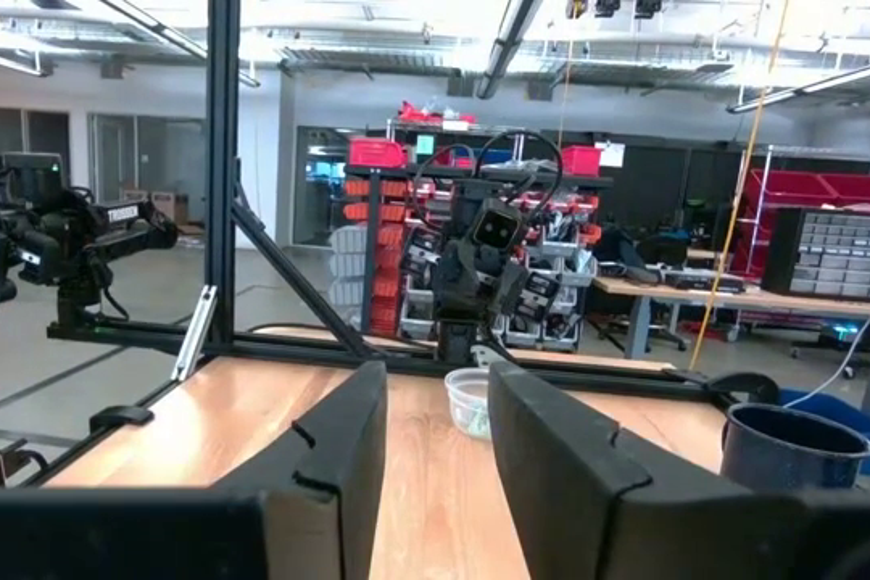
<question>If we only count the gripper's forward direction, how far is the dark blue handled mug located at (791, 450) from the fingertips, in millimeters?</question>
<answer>The dark blue handled mug located at (791, 450): 242 mm.</answer>
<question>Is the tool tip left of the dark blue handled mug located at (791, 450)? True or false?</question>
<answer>True.</answer>
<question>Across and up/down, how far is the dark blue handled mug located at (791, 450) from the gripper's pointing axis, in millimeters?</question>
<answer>To center the dark blue handled mug located at (791, 450) on the tool axis, the gripper moves 311 mm right and 204 mm down.</answer>
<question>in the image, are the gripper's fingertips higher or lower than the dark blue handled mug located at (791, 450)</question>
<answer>In the image, the gripper's fingertips appear higher than the dark blue handled mug located at (791, 450).</answer>
